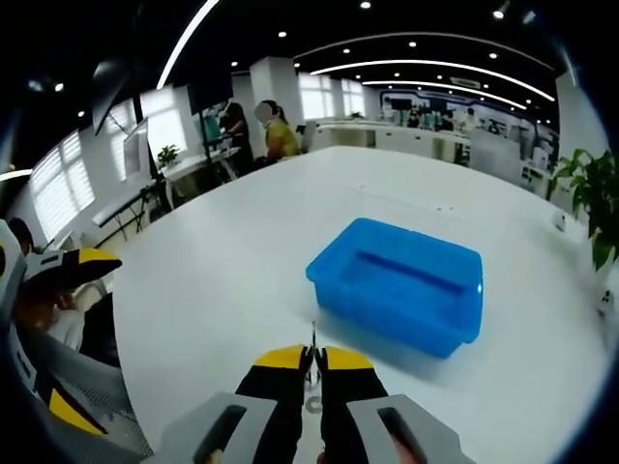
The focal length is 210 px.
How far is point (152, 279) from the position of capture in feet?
0.939

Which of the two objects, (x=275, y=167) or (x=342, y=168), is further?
(x=275, y=167)

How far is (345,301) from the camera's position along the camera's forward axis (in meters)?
0.184

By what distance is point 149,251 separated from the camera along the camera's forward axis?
368 mm

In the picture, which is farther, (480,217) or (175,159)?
(175,159)

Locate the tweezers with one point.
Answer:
[313, 335]

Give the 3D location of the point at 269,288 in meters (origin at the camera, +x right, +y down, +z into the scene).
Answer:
(-0.054, 0.053, 0.252)

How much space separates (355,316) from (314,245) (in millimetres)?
150

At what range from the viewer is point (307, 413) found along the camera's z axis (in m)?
0.128

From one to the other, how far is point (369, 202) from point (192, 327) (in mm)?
396

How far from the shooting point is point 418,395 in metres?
0.124

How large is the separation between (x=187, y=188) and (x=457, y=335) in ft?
9.736

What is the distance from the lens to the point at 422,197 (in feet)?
1.389

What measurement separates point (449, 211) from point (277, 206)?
384 millimetres

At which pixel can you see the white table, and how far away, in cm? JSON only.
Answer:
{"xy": [223, 280], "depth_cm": 27.1}

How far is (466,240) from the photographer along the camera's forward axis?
0.922 feet

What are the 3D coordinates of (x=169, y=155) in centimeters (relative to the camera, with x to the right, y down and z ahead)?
(-201.6, -129.8, 216.2)

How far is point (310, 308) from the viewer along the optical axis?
0.725 feet

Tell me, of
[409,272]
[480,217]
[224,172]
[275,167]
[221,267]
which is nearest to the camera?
[409,272]
